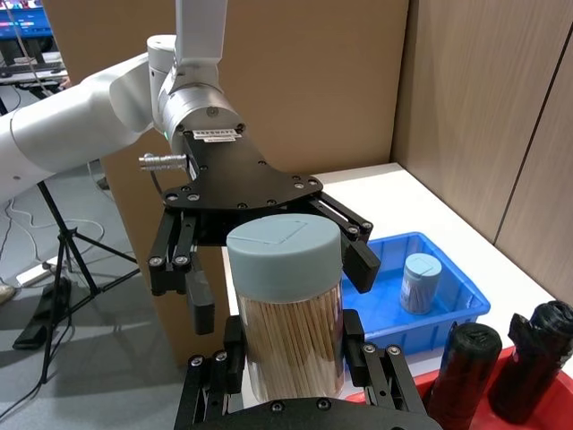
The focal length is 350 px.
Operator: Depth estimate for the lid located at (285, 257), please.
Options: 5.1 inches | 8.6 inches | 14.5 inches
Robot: 5.1 inches
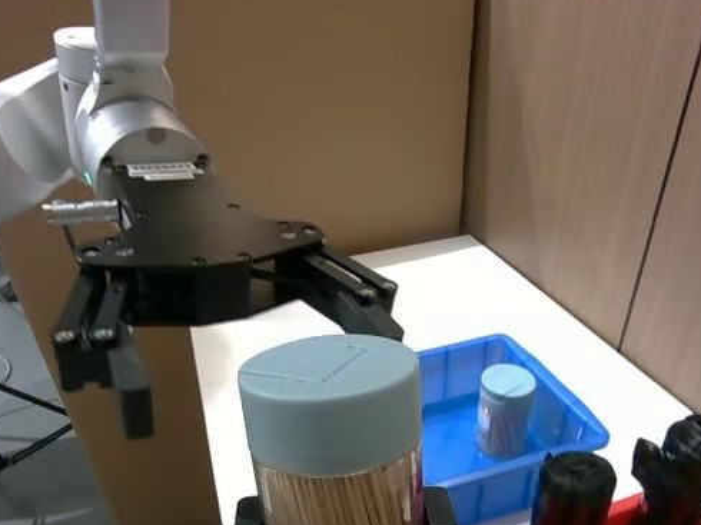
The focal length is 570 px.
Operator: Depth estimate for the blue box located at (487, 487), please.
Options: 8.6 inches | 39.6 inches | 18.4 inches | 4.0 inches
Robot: 18.4 inches
